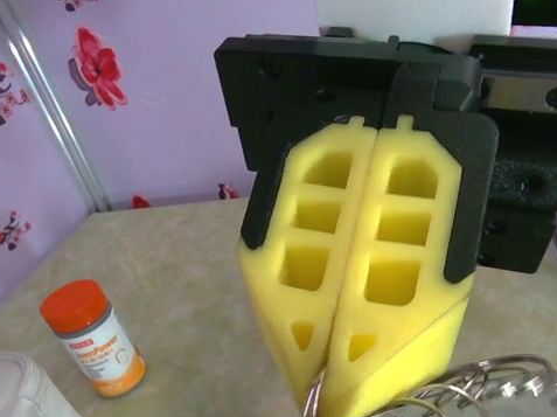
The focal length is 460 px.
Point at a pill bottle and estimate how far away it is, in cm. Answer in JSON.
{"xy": [77, 311], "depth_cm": 38.2}
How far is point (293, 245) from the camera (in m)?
0.100
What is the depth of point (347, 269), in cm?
9.6
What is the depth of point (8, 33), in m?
0.673
